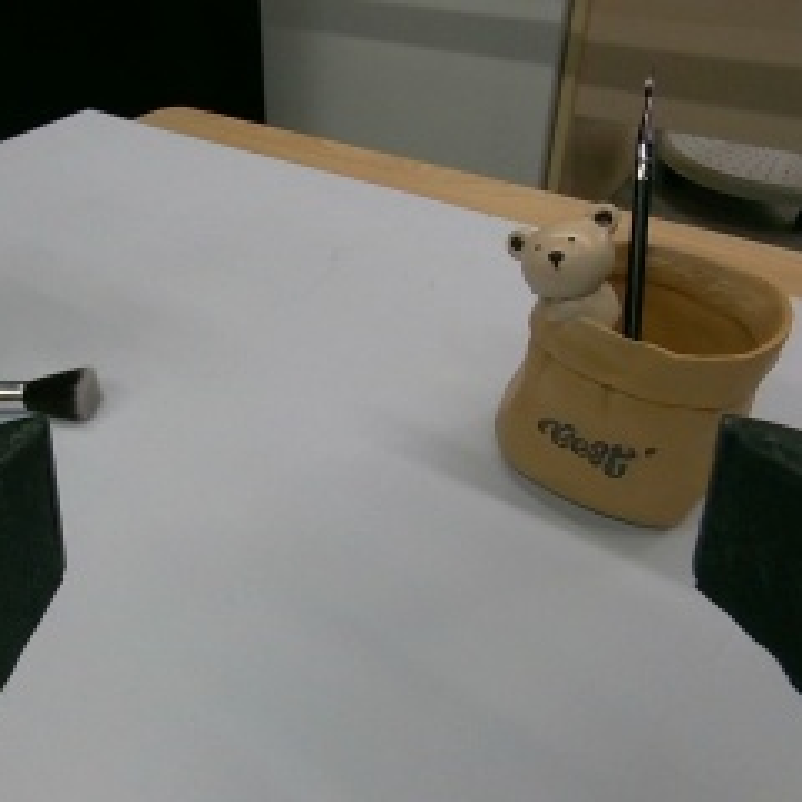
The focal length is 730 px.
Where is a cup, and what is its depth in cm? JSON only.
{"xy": [616, 402], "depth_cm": 22.8}
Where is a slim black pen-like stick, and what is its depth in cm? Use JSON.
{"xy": [636, 279], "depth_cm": 25.6}
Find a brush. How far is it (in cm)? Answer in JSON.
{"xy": [65, 392], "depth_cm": 31.4}
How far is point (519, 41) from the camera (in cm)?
136.8
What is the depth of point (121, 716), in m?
0.214
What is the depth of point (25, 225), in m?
0.477
